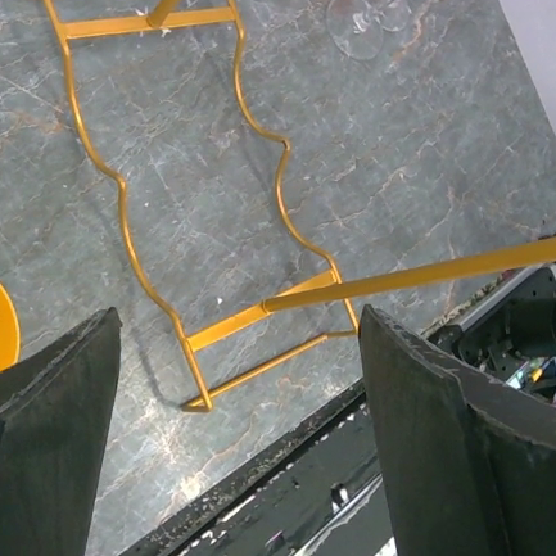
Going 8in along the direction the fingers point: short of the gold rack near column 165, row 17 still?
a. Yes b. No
a.
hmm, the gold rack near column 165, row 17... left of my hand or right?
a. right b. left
b.
